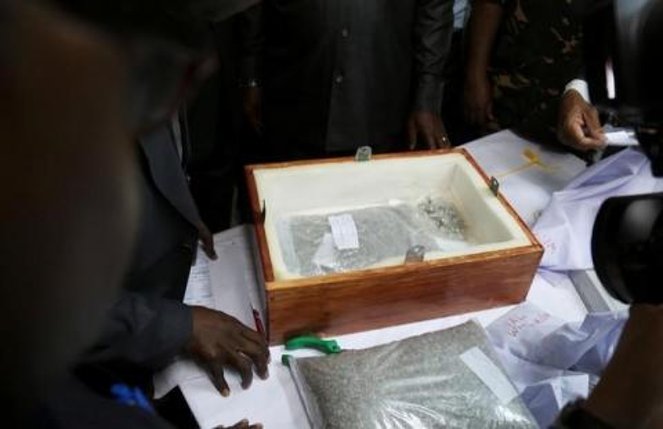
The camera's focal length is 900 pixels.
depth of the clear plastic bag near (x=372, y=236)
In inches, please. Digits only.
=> 71.3
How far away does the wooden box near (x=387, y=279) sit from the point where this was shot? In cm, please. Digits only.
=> 161.4
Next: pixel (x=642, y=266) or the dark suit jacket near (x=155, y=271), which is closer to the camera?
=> pixel (x=642, y=266)
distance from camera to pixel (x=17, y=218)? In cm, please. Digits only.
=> 83.8
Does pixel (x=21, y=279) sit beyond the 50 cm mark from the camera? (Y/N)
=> Y
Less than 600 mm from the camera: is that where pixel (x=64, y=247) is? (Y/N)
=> N
